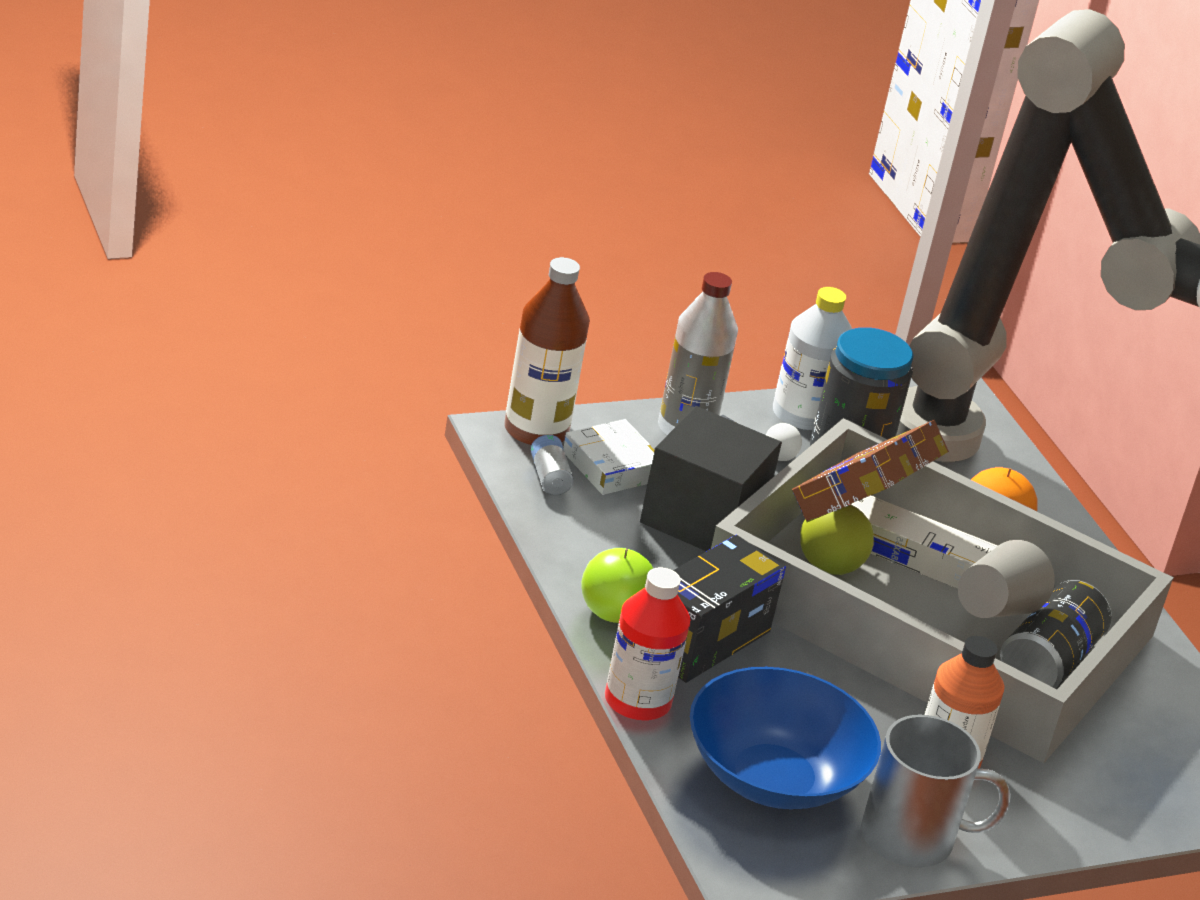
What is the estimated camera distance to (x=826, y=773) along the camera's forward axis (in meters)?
2.539

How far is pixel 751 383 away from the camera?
4.355 metres

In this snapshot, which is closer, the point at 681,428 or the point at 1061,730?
the point at 1061,730

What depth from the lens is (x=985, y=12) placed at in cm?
410.0

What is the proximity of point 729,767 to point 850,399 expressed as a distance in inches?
20.57

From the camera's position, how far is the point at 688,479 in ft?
9.077

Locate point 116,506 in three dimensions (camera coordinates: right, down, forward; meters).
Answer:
(-0.668, 0.078, 3.847)

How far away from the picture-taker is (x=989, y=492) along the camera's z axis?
282.9cm

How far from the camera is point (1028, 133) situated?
2.781 meters

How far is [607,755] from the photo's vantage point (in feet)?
11.750

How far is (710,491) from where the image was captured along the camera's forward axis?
9.058 ft

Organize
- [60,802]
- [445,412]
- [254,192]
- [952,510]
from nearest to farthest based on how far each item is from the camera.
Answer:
[952,510]
[60,802]
[445,412]
[254,192]

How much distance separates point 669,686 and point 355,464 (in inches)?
60.16

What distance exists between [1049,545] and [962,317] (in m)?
0.268

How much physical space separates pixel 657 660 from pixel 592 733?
109.9 centimetres

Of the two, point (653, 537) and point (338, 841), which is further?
point (338, 841)

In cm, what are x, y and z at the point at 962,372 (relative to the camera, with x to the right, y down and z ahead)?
(38.1, -8.1, 292.8)
